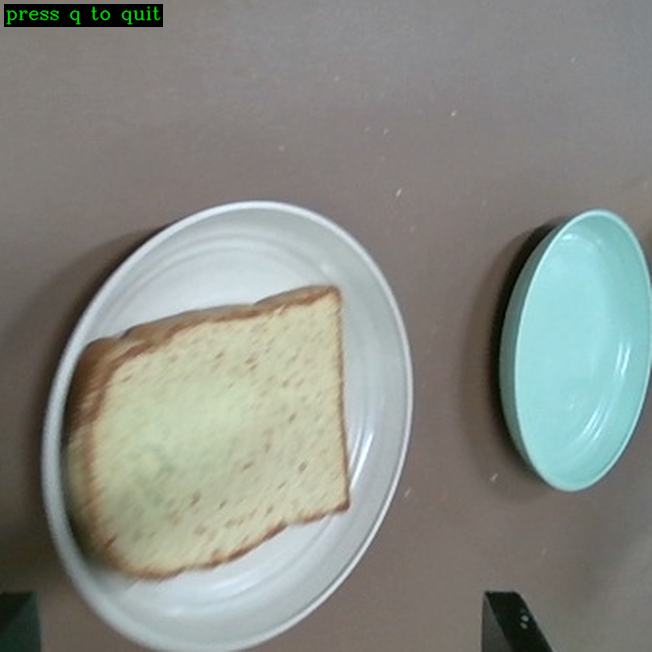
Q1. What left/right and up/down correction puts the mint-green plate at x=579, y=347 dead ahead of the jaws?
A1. right: 210 millimeters and up: 10 millimeters

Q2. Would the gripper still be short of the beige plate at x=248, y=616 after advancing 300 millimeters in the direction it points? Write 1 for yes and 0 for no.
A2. 0

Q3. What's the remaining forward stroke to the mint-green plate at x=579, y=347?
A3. around 397 millimeters

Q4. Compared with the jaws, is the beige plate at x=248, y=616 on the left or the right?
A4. left

